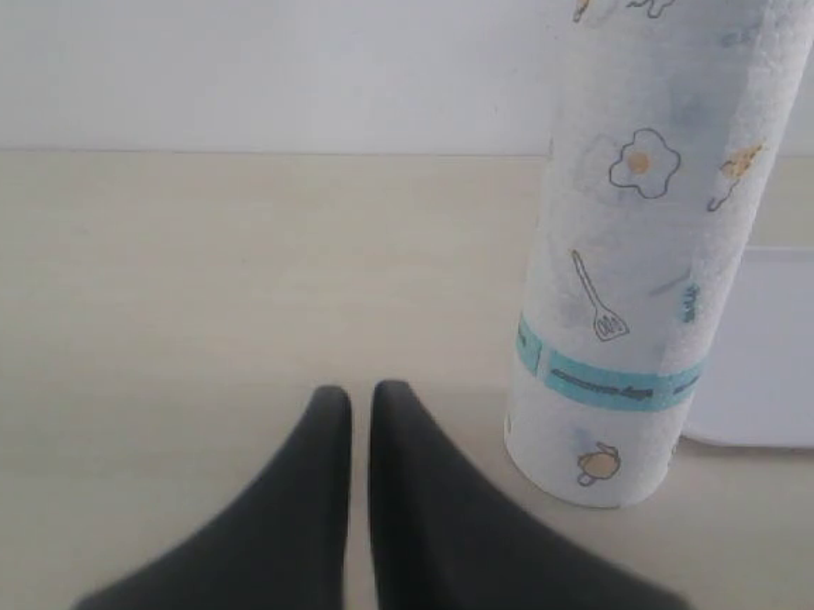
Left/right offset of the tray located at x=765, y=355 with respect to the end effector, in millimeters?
right: 241
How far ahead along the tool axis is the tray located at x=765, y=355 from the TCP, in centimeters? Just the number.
27.7
